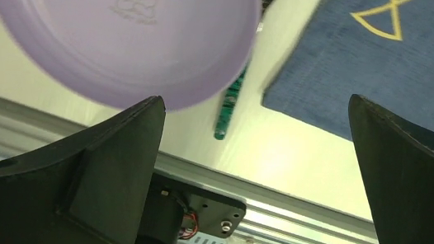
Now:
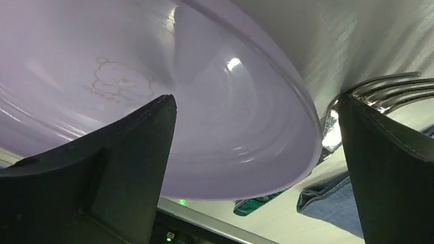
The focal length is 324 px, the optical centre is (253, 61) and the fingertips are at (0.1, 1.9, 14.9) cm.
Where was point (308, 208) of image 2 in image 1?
[269, 99]
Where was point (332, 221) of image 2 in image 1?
[290, 112]
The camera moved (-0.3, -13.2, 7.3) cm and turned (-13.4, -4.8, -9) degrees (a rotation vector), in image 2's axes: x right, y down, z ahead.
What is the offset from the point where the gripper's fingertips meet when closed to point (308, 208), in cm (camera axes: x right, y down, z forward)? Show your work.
Match in image 1: (269, 99)
Lens distortion: small
With the camera's turn undone = (269, 99) rotated by (13.4, 4.8, 9) degrees = (296, 27)
Parallax in y = 27 − 208 = -181 px
Pixels from centre = 27 − 61 = -34 px
Depth = (focal length × move down − pixels from centre × move ahead) / parallax = (324 × (-13.2) − (-34) × 7.3) / (-181) = (-4276.8 − (-248.2)) / (-181) = -4028.6 / (-181) = 22.3 cm
Right of the camera ≈ 3.9 cm
Down from the camera ≈ 10.3 cm
From the fingertips = (right, down, depth) − fingertips = (3.9, 10.3, 22.3) − (0.1, 1.9, 14.9) = (3.8, 8.4, 7.4) cm
Between the fingers? no
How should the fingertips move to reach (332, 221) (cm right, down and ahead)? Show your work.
Match in image 1: (290, 112)
Lens distortion: small
With the camera's turn undone = (290, 112) rotated by (13.4, 4.8, 9) degrees = (315, 43)
Parallax in y = 43 − 221 = -178 px
Pixels from centre = 43 − 61 = -18 px
Depth = (focal length × move down − pixels from centre × move ahead) / parallax = (324 × (-13.2) − (-18) × 7.3) / (-178) = (-4276.8 − (-131.4)) / (-178) = -4145.4 / (-178) = 23.3 cm
Right of the camera ≈ 5.8 cm
Down from the camera ≈ 11.6 cm
From the fingertips = (right, down, depth) − fingertips = (5.8, 11.6, 23.3) − (0.1, 1.9, 14.9) = (5.7, 9.7, 8.4) cm
Between the fingers? no
